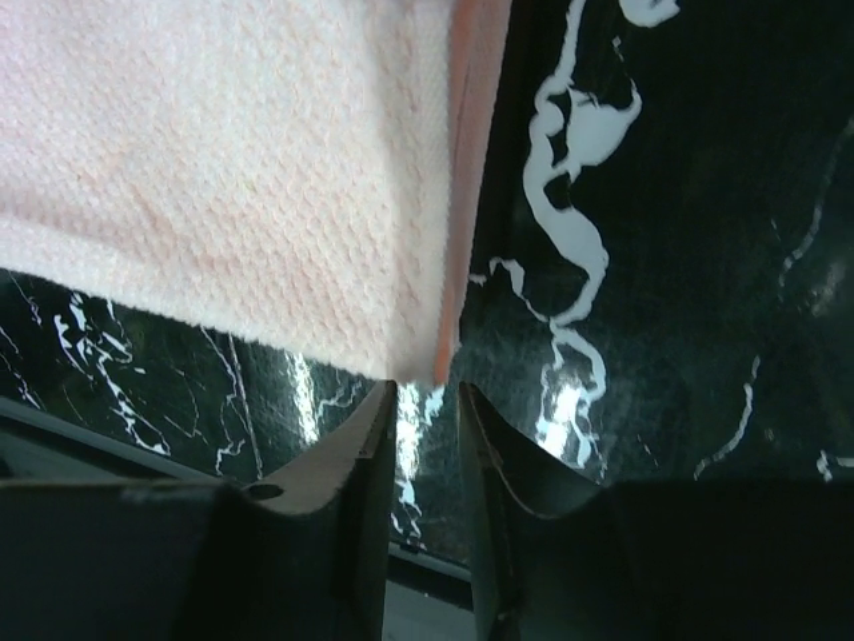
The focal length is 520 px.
The towel at pixel [256, 170]: still ahead of the fingertips after they advance 3 centimetres in the direction they face?
[a] No [b] Yes
Answer: b
In the left-right direction, how far is the towel at pixel [256, 170] from the fingers?
[a] 4.7 centimetres to the left [b] 4.7 centimetres to the right
Answer: a
